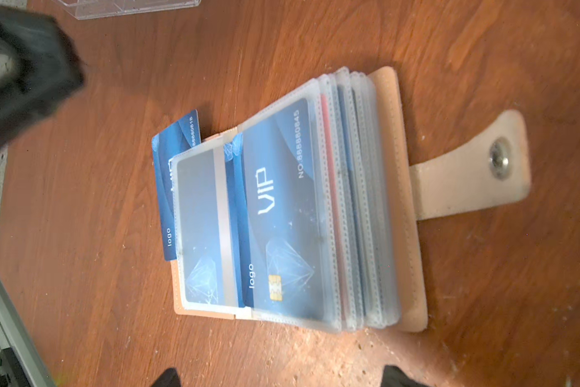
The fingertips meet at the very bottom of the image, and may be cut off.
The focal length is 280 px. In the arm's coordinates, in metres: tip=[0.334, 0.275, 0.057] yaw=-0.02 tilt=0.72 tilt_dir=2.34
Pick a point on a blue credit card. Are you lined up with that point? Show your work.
Blue credit card: pixel (273, 186)
Where the gripper would land if it went straight down: (335, 340)
Gap right in the image ≈ -0.018 m
Gap up in the image ≈ 0.067 m
Image right, in the arm's axes = (cos(yaw), sin(yaw)) = (cos(-0.02), sin(-0.02)) = (1.000, -0.020)
Image up, in the arm's axes = (-sin(yaw), cos(yaw)) = (0.020, 1.000)
Move = gap right · image right + gap up · image up = -0.018 · (1.000, -0.020) + 0.067 · (0.020, 1.000) = (-0.017, 0.067) m
New position = tip + move = (0.334, 0.275) + (-0.017, 0.067) = (0.317, 0.342) m
Distance to move = √((-0.017)² + 0.067²) = 0.069 m
Lined up (within 0.02 m)? 0.069 ≥ 0.02, so no
